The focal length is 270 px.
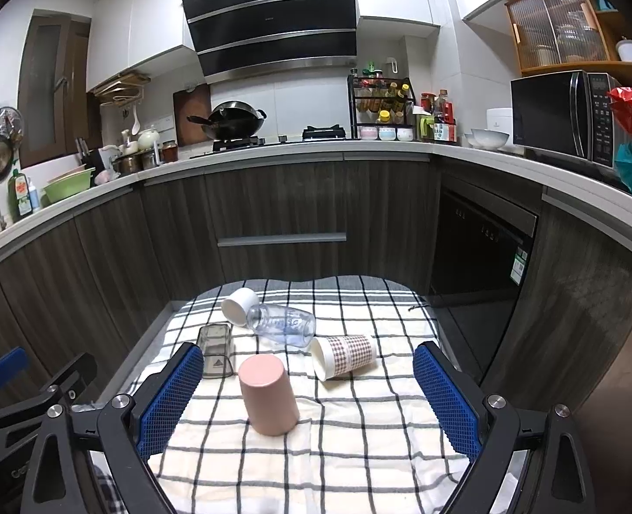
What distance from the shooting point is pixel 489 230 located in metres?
0.656

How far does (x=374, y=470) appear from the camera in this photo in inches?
9.95

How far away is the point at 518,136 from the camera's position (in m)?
0.673

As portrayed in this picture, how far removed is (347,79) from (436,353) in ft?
5.290

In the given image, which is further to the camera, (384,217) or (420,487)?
(384,217)

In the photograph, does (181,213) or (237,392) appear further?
(181,213)

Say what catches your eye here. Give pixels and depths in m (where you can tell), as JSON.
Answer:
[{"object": "clear bottle", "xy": [282, 324]}, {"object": "grey square container", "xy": [216, 350], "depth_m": 0.451}, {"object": "dishwasher", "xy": [478, 248], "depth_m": 0.732}, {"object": "checked cloth", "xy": [347, 449], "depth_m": 0.287}, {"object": "white cup", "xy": [240, 306], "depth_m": 0.523}, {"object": "checked paper cup", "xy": [343, 355], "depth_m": 0.389}]

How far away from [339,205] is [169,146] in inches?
44.94

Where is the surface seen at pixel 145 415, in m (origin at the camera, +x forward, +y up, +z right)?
(0.060, -0.048, -0.053)

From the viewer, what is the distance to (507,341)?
54.4 centimetres

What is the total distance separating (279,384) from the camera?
294mm

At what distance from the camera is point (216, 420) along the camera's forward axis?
32.9 centimetres

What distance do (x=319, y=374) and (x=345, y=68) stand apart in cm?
159.0

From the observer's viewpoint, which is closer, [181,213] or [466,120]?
[466,120]

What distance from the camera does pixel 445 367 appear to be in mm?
85

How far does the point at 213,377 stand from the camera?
0.411 meters

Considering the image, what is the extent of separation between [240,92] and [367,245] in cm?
119.8

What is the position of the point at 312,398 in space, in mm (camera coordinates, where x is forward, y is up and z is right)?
(372, -217, -4)
